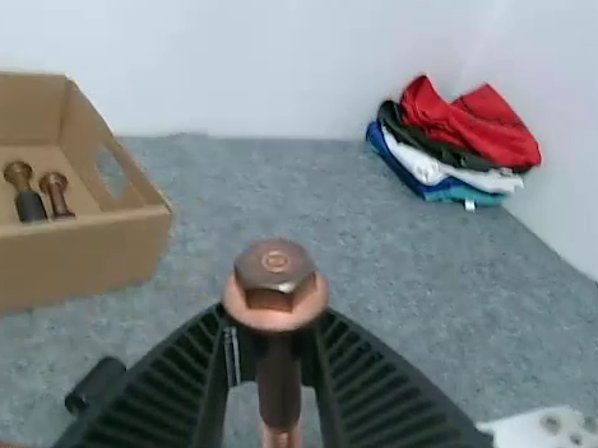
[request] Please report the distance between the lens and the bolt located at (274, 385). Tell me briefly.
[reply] Around 12.2 cm.
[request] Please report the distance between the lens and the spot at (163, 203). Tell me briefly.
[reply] Around 39.4 cm.
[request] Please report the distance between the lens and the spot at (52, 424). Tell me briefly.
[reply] Around 31.3 cm.
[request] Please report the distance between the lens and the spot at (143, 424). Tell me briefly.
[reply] Around 8.7 cm.
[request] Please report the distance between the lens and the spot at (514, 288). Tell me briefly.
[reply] Around 61.1 cm.
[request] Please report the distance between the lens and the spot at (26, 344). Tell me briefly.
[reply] Around 34.4 cm.
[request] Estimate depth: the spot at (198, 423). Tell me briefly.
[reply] Roughly 9.0 cm from the viewpoint.
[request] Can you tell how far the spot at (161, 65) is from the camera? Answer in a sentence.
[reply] The depth is 54.2 cm.
